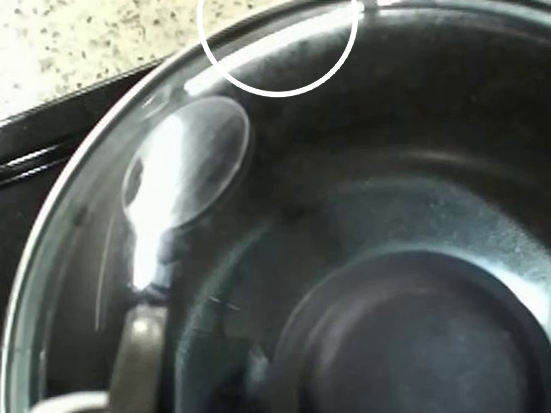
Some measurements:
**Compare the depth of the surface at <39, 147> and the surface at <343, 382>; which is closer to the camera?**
the surface at <343, 382>

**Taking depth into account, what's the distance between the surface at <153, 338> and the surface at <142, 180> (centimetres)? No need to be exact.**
~9 cm

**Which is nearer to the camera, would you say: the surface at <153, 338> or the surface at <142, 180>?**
the surface at <153, 338>

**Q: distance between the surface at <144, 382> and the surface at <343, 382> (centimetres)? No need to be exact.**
~12 cm

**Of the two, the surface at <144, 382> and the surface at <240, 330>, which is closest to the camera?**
the surface at <144, 382>

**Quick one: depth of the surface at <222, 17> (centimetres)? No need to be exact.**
~39 cm

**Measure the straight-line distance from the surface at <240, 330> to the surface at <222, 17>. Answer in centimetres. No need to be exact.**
~19 cm

